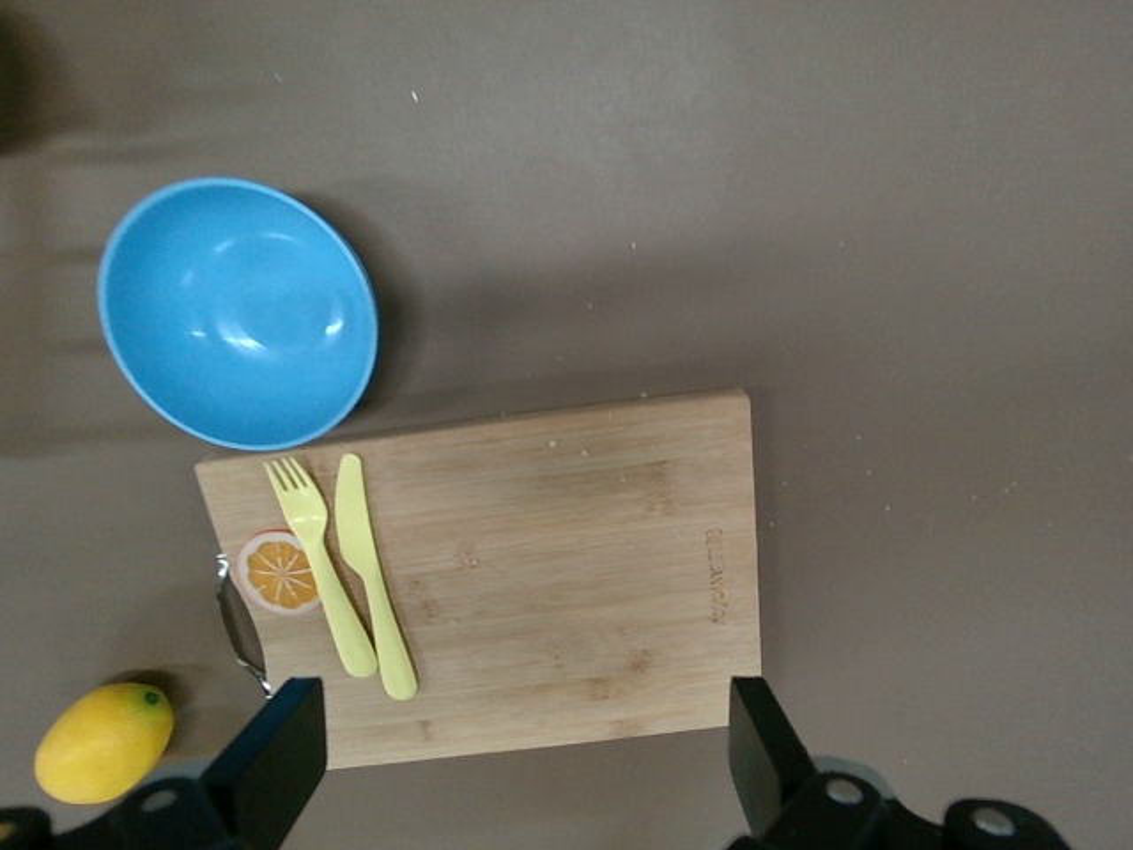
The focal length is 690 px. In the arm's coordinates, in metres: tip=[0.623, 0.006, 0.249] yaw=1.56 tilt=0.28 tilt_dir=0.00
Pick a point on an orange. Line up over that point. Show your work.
Orange: at (273, 571)
Where the gripper would land: (551, 380)
Error right in the picture ~ -0.176 m
Error up in the picture ~ -0.112 m
Picture right, in the arm's axes = (cos(yaw), sin(yaw)) = (cos(1.56), sin(1.56)) = (0.011, 1.000)
Picture up, in the arm's axes = (-sin(yaw), cos(yaw)) = (-1.000, 0.011)
Move = error right * picture right + error up * picture up = -0.176 * (0.011, 1.000) + (-0.112) * (-1.000, 0.011) = (0.110, -0.177) m
New position = tip + move = (0.623, 0.006) + (0.110, -0.177) = (0.733, -0.171) m
Length of the move = sqrt(0.110**2 + (-0.177)**2) = 0.208 m
Lined up before the move (within 0.02 m)? 0.208 >= 0.02, so no
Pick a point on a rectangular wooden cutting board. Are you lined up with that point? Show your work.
Rectangular wooden cutting board: at (569, 549)
Where the gripper would land: (551, 380)
Error right in the picture ~ 0.008 m
Error up in the picture ~ -0.104 m
Picture right, in the arm's axes = (cos(yaw), sin(yaw)) = (cos(1.56), sin(1.56)) = (0.011, 1.000)
Picture up, in the arm's axes = (-sin(yaw), cos(yaw)) = (-1.000, 0.011)
Move = error right * picture right + error up * picture up = 0.008 * (0.011, 1.000) + (-0.104) * (-1.000, 0.011) = (0.104, 0.007) m
New position = tip + move = (0.623, 0.006) + (0.104, 0.007) = (0.727, 0.013) m
Length of the move = sqrt(0.104**2 + 0.007**2) = 0.104 m
Lined up (within 0.02 m)? 0.104 >= 0.02, so no
